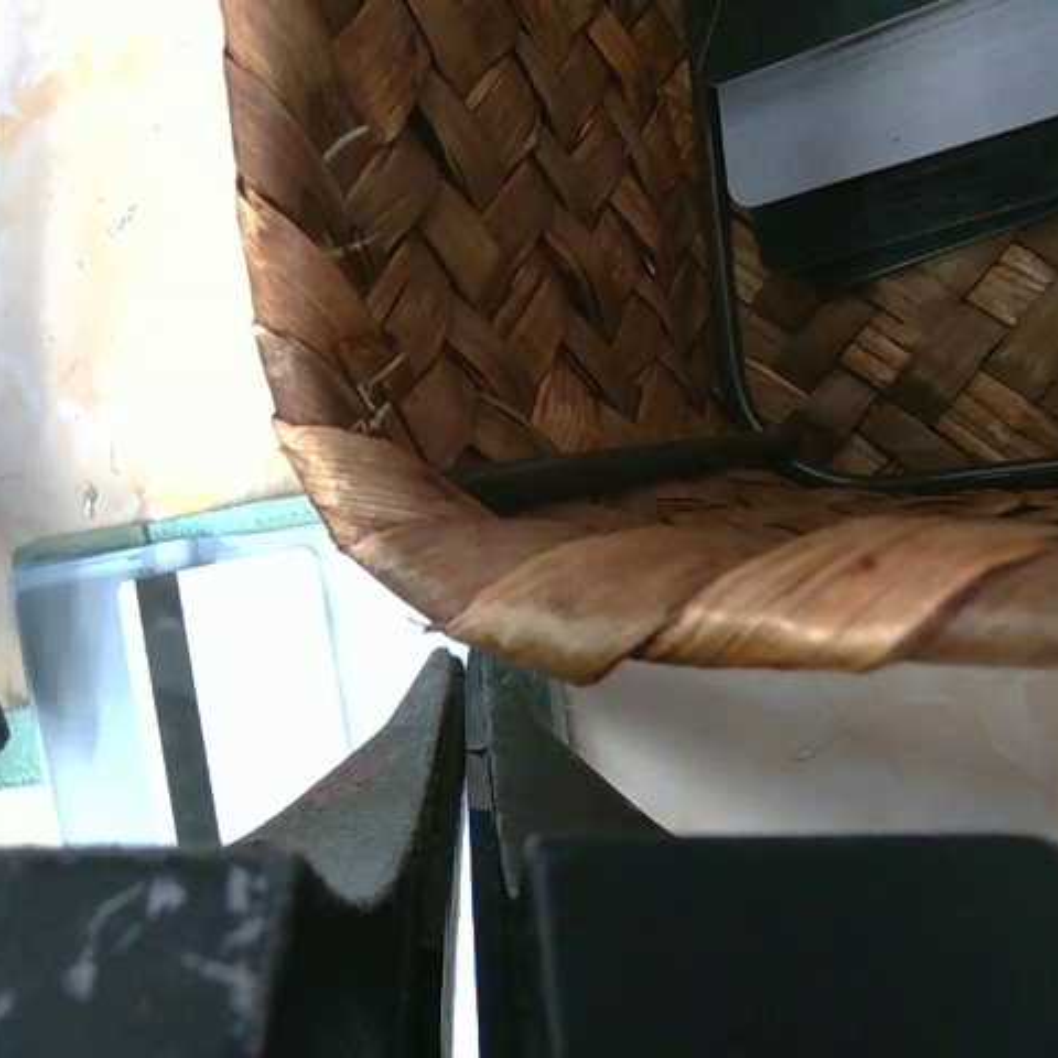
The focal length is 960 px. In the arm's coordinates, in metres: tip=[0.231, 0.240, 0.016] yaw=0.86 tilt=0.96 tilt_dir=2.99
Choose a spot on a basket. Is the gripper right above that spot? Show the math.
Basket: at (474, 225)
Where the gripper would land: (500, 658)
Offset right in the picture ≈ 0.042 m (measured in the arm's xy plane; from this camera angle, the point appears left of the landing spot)
Offset up in the picture ≈ 0.052 m
Picture right, in the arm's axes = (cos(yaw), sin(yaw)) = (cos(0.86), sin(0.86)) = (0.652, 0.758)
Picture up, in the arm's axes = (-sin(yaw), cos(yaw)) = (-0.758, 0.652)
Move = offset right × picture right + offset up × picture up = 0.042 × (0.652, 0.758) + 0.052 × (-0.758, 0.652) = (-0.012, 0.066) m
New position = tip + move = (0.231, 0.240) + (-0.012, 0.066) = (0.219, 0.306) m
Length of the move = √((-0.012)² + 0.066²) = 0.067 m
Lined up (within 0.02 m)? 0.067 ≥ 0.02, so no
